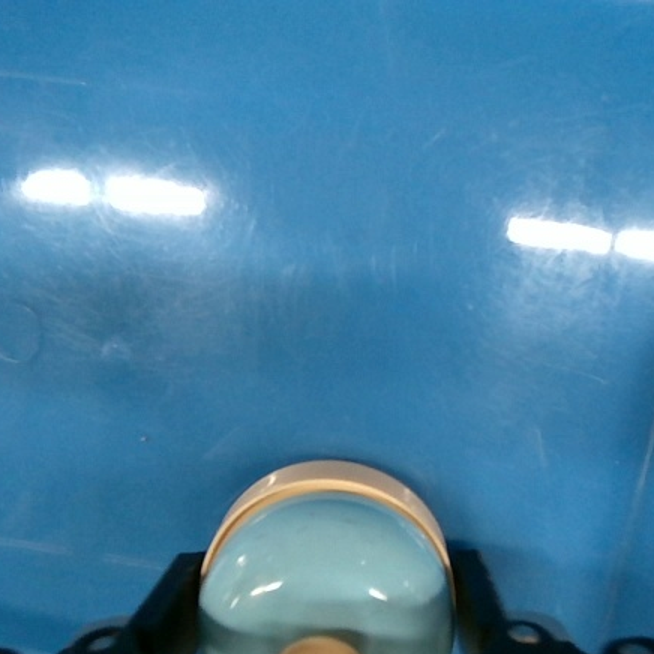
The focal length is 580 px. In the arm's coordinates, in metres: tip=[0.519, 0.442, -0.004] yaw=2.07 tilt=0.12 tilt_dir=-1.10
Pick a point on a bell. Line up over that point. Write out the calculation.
Bell: at (327, 594)
Where the gripper would land: (328, 573)
Gap right in the picture ≈ 0.006 m
Gap up in the picture ≈ 0.016 m, ignoring height (the point only appears below the landing spot because of the viewpoint)
Picture right, in the arm's axes = (cos(yaw), sin(yaw)) = (cos(2.07), sin(2.07)) = (-0.479, 0.878)
Picture up, in the arm's axes = (-sin(yaw), cos(yaw)) = (-0.878, -0.479)
Move = gap right · picture right + gap up · picture up = 0.006 · (-0.479, 0.878) + 0.016 · (-0.878, -0.479) = (-0.017, -0.002) m
Target = tip + move = (0.519, 0.442) + (-0.017, -0.002) = (0.502, 0.440) m
Length of the move = √((-0.017)² + (-0.002)²) = 0.017 m
Lined up before the move (within 0.02 m)? 0.017 < 0.02, so yes
